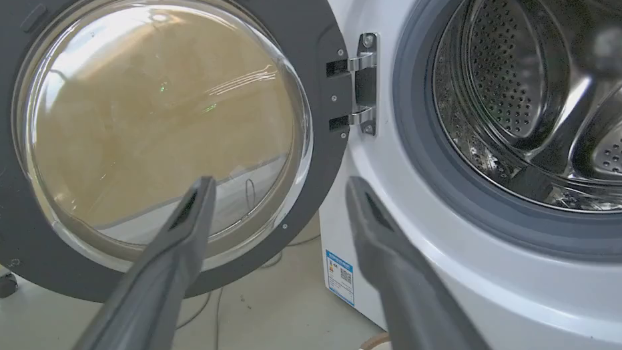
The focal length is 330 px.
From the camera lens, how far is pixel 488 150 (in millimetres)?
714

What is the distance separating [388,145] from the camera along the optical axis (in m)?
0.482

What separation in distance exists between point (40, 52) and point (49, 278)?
0.813ft

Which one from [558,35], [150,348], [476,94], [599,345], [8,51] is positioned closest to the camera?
[150,348]

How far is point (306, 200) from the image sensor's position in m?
0.461

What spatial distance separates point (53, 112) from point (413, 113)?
40.5cm

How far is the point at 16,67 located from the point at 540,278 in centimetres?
58.2

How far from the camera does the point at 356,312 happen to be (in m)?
0.708

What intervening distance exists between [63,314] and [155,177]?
2.216 ft

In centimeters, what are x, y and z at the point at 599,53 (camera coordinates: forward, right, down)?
(57.3, 48.3, -20.4)

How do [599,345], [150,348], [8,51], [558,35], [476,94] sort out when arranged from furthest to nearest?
[476,94] → [558,35] → [599,345] → [8,51] → [150,348]

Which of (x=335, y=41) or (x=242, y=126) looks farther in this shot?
(x=335, y=41)

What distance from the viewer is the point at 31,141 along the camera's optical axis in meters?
0.271

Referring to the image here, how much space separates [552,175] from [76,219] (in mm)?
812

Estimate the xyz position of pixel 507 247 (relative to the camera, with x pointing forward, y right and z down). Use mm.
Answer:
(412, 232, 86)

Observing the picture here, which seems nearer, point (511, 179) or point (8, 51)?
point (8, 51)

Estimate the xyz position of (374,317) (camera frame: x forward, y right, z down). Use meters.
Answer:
(0.638, 0.118, 0.270)

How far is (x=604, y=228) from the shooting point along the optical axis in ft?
1.131

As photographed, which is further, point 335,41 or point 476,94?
point 476,94

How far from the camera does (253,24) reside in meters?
0.328

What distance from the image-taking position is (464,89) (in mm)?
738

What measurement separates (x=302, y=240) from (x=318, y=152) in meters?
0.531

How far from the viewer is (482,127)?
2.376ft
